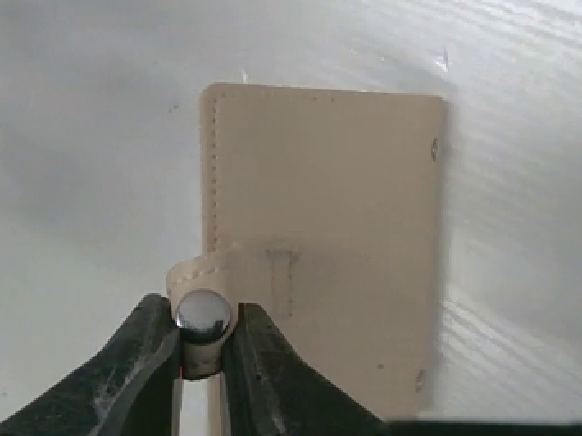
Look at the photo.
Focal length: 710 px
Depth of the point at (233,0) from the viewer? Give it in inches. No need to be exact.
Answer: about 10 inches
Depth of the point at (261,22) from the viewer? Give it in inches. No need to be exact.
Answer: about 10 inches
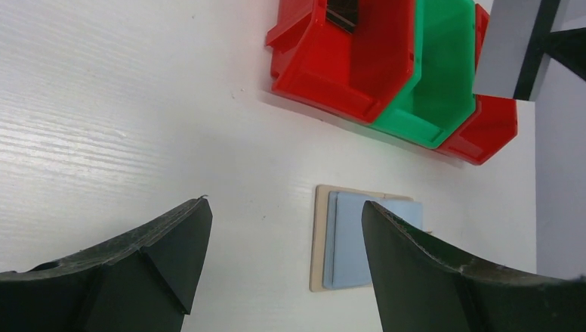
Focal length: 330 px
Depth of the point at (148,280) from the viewer? Give it in inches. No need to be exact.
Answer: about 3 inches
Depth of the point at (268,287) from the viewer? Give it in inches. No need to be exact.
Answer: about 11 inches
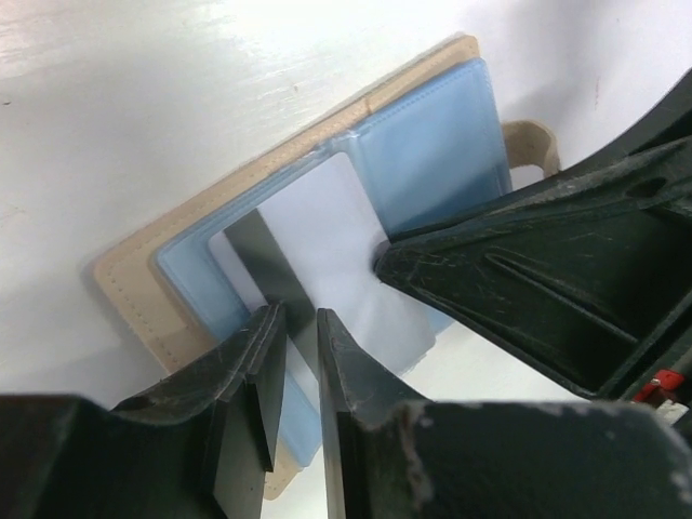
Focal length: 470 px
Depth of the pale credit card at (334,243) from the viewer? Give it in inches. No need to be exact.
Answer: about 6 inches
Depth of the point at (34,294) from the viewer? Give it in inches. No need to be exact.
Answer: about 4 inches
